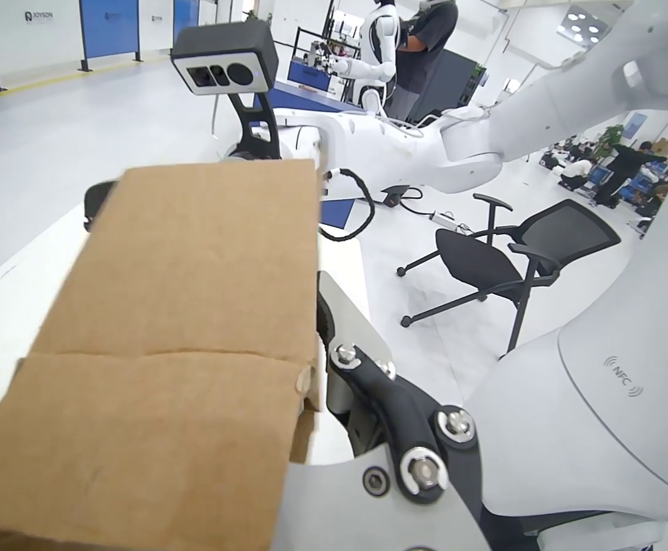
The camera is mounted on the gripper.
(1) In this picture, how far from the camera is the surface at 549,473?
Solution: around 0.29 m
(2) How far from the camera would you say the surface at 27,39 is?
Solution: around 2.34 m
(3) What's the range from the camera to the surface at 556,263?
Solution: around 1.20 m
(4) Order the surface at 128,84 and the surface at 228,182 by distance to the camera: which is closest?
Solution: the surface at 228,182
